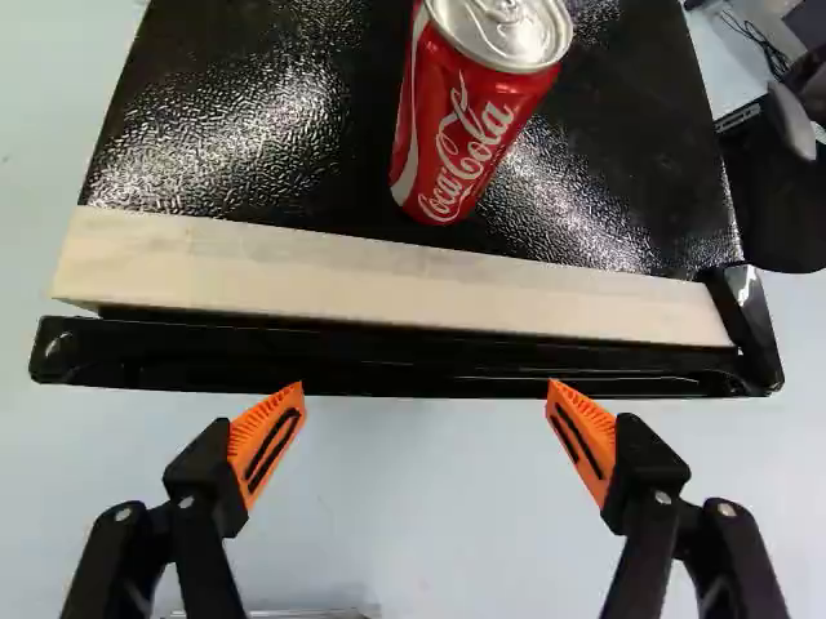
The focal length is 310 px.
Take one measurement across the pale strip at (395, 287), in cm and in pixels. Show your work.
Physical size ≈ 4.8 cm
Edge pixels: (392, 324), (399, 244)
Size in the image = √((399 - 392)² + (324 - 244)²) = 80 px
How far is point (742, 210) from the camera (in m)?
0.857
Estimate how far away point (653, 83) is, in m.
0.280
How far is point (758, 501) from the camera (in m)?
1.179
